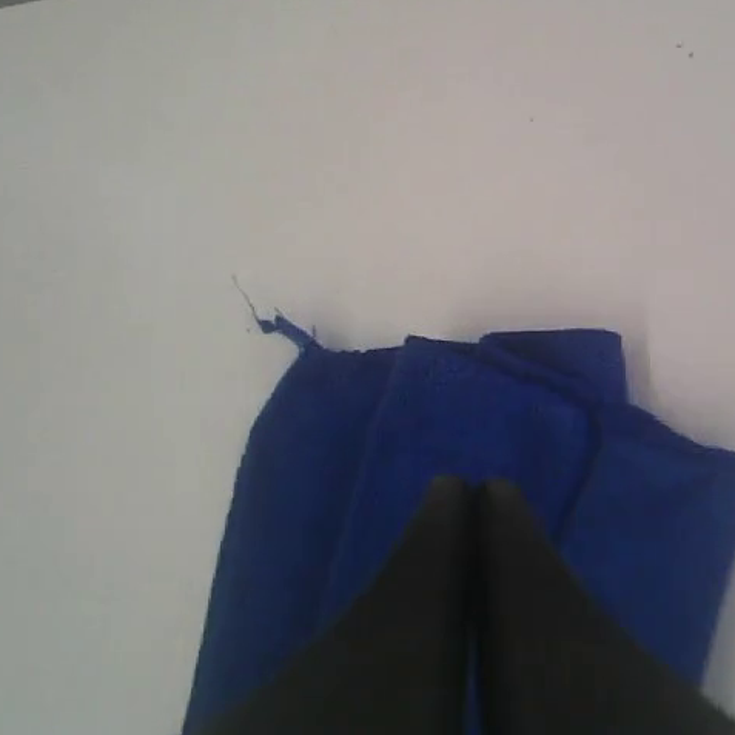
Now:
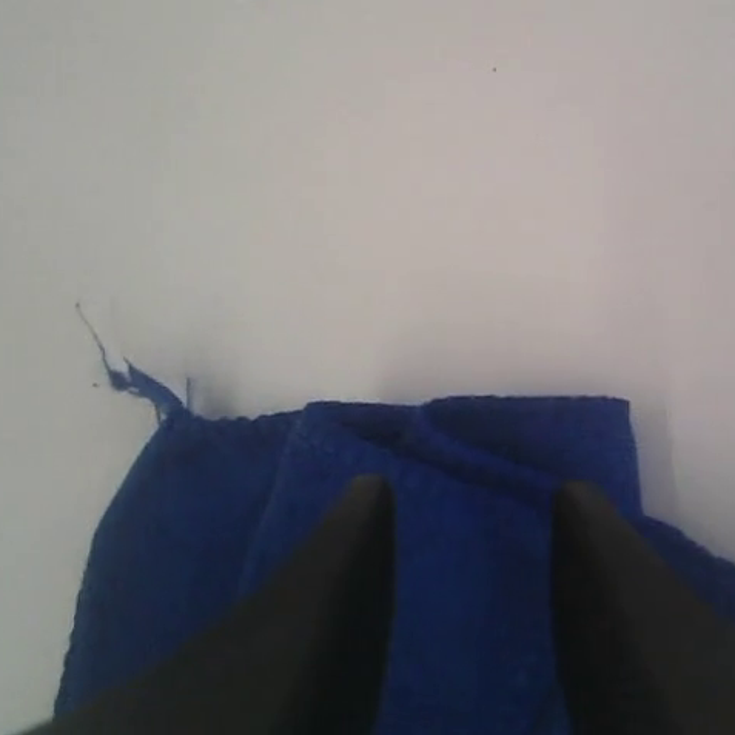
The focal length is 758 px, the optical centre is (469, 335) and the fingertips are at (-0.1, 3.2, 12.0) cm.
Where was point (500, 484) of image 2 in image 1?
[535, 377]
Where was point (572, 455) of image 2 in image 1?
[581, 362]
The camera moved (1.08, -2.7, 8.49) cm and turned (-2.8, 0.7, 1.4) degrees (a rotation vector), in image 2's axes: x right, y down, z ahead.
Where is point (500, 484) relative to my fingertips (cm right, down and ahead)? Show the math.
In image 1: (535, 377)
Lens distortion: small
With the camera's turn undone = (535, 377) rotated by (2.8, -0.7, -1.4) degrees = (526, 338)
Parallax in y = 338 - 484 = -146 px
Pixels from centre = 338 - 335 = 3 px
Depth = (focal length * move down - pixels from centre * move ahead) / parallax = (758 * (-2.7) - 3 * 8.49) / (-146) = (-2046.6 - 25.47) / (-146) = -2072.07 / (-146) = 14.2 cm
Right of the camera = (x - centre x) * depth / focal length = (500 - 469) * 14.2 / 758 = 0.6 cm
Down from the camera = (y - centre y) * depth / focal length = (484 - 335) * 14.2 / 758 = 2.8 cm
Offset = (right, down, depth) - fingertips = (0.6, 2.8, 14.2) - (-0.1, 3.2, 12.0) = (0.7, -0.4, 2.2) cm
Between the fingers? no
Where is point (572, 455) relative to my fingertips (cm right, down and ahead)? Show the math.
In image 1: (581, 362)
Lens distortion: small
With the camera's turn undone = (581, 362) rotated by (2.8, -0.7, -1.4) degrees = (572, 322)
Parallax in y = 322 - 455 = -133 px
Pixels from centre = 322 - 335 = -13 px
Depth = (focal length * move down - pixels from centre * move ahead) / parallax = (758 * (-2.7) - (-13) * 8.49) / (-133) = (-2046.6 - (-110.37)) / (-133) = -1936.23 / (-133) = 14.6 cm
Right of the camera = (x - centre x) * depth / focal length = (572 - 469) * 14.6 / 758 = 2.0 cm
Down from the camera = (y - centre y) * depth / focal length = (455 - 335) * 14.6 / 758 = 2.3 cm
Offset = (right, down, depth) - fingertips = (2.0, 2.3, 14.6) - (-0.1, 3.2, 12.0) = (2.1, -0.9, 2.6) cm
Between the fingers? no
